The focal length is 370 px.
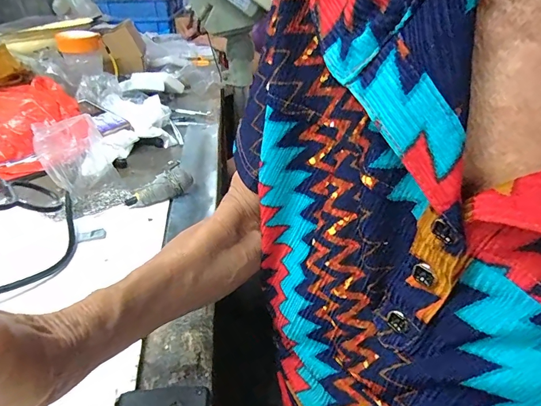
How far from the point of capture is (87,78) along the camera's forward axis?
665 millimetres

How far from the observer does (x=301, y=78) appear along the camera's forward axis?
208 mm

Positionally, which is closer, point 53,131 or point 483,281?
point 483,281

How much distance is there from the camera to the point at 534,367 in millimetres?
155

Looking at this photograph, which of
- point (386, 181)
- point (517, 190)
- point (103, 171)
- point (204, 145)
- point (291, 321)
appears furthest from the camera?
point (204, 145)

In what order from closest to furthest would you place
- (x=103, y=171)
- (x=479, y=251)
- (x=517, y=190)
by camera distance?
(x=517, y=190) → (x=479, y=251) → (x=103, y=171)

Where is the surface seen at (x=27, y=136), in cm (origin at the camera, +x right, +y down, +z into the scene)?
(-37.2, -10.2, 55.1)

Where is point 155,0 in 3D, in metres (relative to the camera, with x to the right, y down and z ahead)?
(-0.468, -0.821, 1.487)

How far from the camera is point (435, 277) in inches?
7.15

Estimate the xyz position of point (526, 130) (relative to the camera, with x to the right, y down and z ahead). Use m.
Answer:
(0.093, -0.026, 0.140)

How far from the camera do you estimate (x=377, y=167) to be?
0.178 meters

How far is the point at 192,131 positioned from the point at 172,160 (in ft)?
0.342

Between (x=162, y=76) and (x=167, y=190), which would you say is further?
(x=162, y=76)

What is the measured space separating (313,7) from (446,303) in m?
0.155

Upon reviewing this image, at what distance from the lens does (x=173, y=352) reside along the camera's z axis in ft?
0.903

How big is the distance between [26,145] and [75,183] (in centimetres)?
18.9

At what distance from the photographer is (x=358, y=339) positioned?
22.3 cm

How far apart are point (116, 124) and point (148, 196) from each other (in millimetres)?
225

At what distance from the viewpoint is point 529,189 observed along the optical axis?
0.435ft

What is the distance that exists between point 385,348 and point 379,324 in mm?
13

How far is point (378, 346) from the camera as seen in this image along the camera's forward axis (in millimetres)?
217

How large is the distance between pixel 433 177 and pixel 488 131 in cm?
2.8

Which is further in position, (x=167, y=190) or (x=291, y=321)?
(x=167, y=190)
